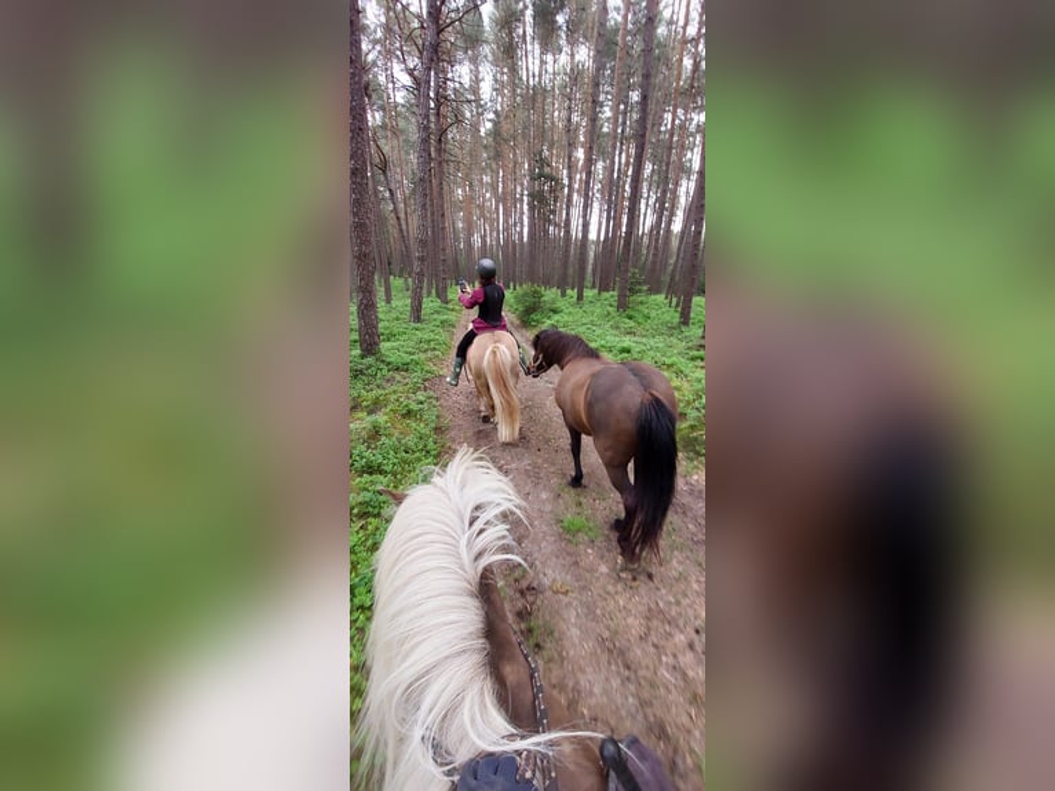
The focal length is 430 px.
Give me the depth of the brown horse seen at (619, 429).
approximately 2.78 m
